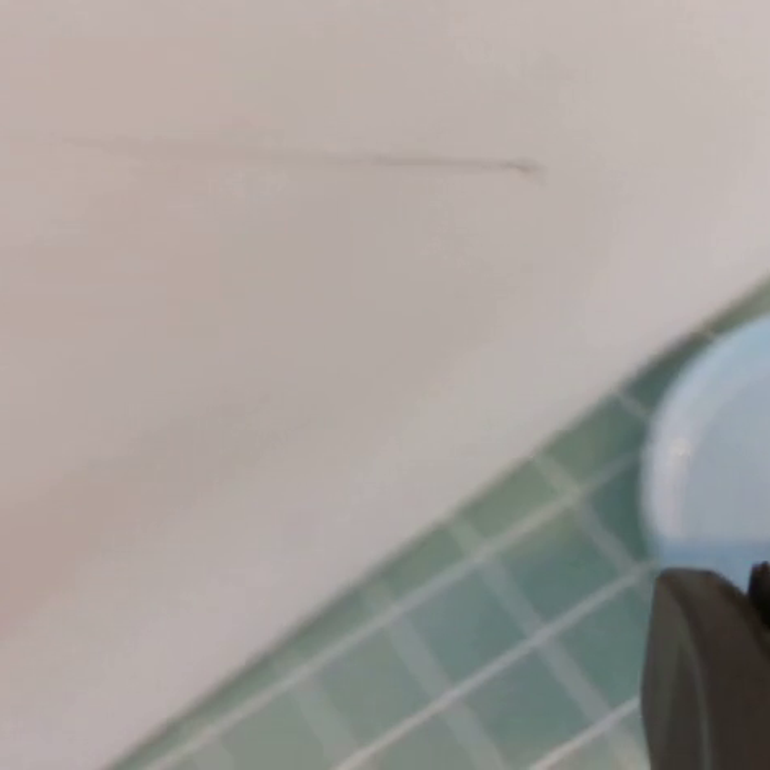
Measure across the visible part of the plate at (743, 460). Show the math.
True span ~ 10.6 cm
Opposite edges: (756, 321), (756, 561)
Apparent span = 561 - 321 = 240 px
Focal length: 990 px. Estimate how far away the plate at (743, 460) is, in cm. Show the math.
Depth = focal length * true span / apparent span = 990 * 10.6 / 240 = 43.7 cm
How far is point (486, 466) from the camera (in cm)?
44.2
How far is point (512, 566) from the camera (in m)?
0.434
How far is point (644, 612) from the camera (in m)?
0.417
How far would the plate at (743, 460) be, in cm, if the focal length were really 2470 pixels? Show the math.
Depth = focal length * true span / apparent span = 2470 * 10.6 / 240 = 109.1 cm
